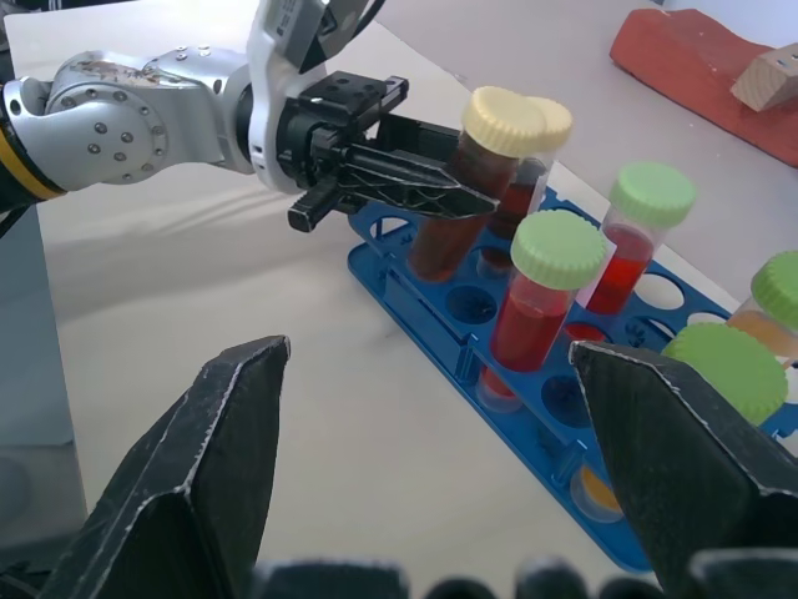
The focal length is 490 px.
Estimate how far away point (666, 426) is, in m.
0.072
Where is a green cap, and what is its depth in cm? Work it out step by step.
Pixel: (557, 250)
Edges: (517, 228), (597, 269)
Span in pixels = √((597 − 517)² + (269 − 228)²) = 90 px
Actual span ≈ 3.3 cm
Depth = focal length × actual span ÷ span in pixels = 490 × 3.3 ÷ 90 = 18.0 cm
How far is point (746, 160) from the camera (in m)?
0.437
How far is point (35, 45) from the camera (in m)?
0.492
